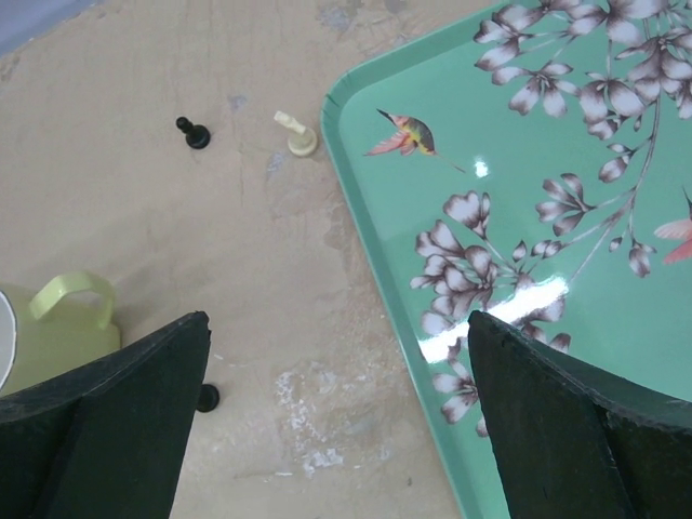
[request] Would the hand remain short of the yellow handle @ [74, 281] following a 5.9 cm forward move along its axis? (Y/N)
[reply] Y
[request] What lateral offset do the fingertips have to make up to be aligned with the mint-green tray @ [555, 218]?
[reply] 15.0 cm right
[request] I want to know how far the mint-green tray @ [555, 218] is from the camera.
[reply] approx. 32.1 cm
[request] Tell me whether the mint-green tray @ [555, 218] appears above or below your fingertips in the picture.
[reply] above
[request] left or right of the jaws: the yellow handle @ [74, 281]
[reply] left
